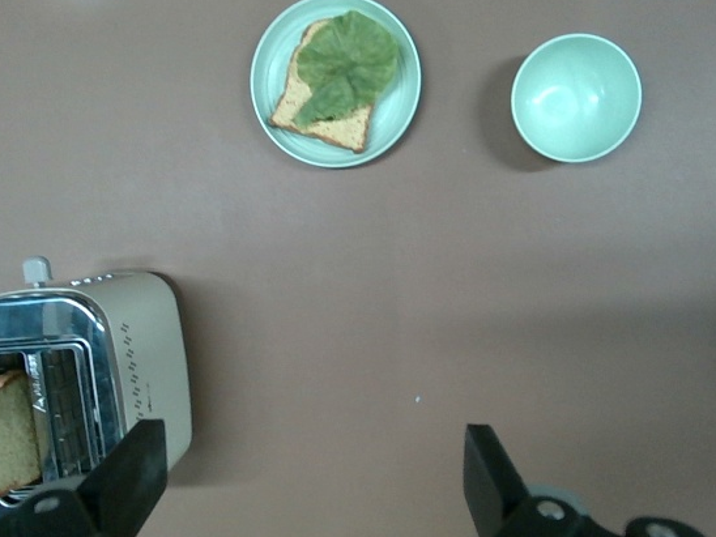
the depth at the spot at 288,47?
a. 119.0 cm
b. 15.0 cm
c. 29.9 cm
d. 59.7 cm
d.

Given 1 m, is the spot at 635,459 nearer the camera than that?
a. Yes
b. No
a.

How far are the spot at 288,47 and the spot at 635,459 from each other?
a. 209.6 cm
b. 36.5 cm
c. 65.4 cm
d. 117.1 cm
c.

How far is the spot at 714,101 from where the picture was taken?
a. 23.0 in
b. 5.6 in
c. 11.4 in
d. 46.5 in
a.

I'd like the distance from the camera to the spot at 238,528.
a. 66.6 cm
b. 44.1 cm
a.

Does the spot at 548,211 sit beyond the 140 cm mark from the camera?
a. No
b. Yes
a.

